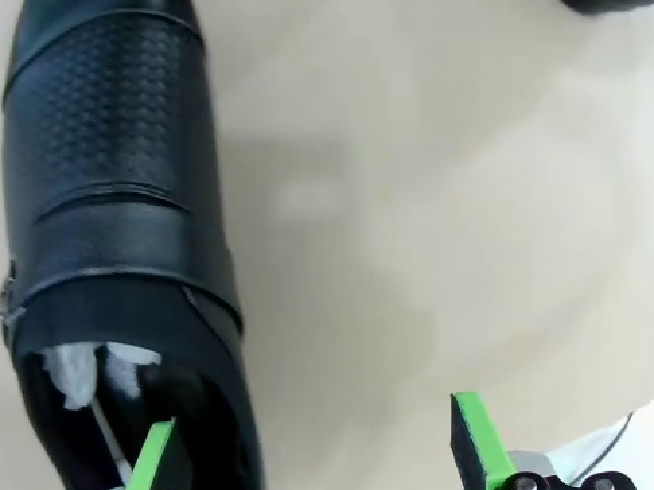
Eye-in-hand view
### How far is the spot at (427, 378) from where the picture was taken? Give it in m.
Somewhere near 0.243 m.

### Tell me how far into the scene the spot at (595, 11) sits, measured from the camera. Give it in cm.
Around 23.4 cm.

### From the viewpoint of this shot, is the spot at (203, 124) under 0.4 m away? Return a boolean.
True

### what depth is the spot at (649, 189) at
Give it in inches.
Depth: 10.7 in.

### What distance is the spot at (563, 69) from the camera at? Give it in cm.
Roughly 24.4 cm from the viewpoint.

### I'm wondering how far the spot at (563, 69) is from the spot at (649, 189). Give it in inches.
Around 4.1 in, point to point.

